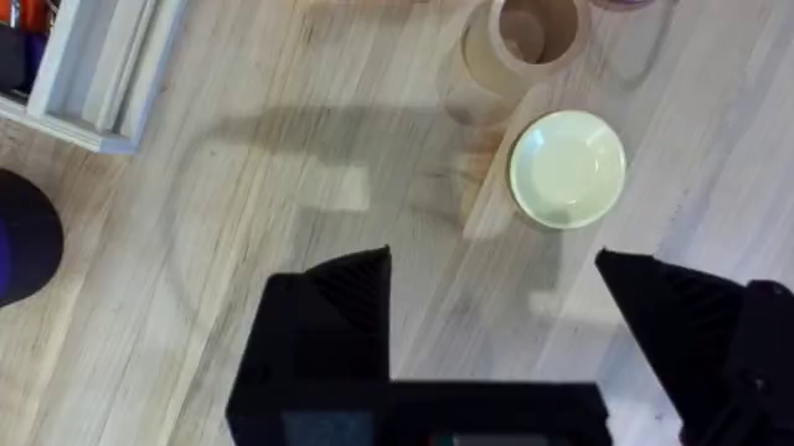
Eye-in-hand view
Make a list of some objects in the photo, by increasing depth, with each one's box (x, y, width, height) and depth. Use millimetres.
1. black cylindrical container: [0, 168, 65, 139], 275 mm
2. white wooden tray: [0, 0, 186, 152], 283 mm
3. beige cup: [462, 0, 127, 98], 300 mm
4. pale green bowl: [509, 110, 116, 119], 313 mm

